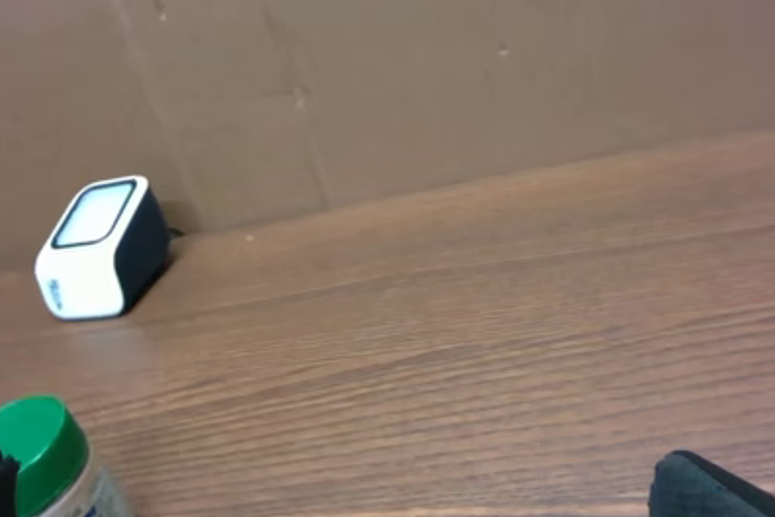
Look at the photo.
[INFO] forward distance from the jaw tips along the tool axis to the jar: 14.0 centimetres.
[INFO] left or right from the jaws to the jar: Left.
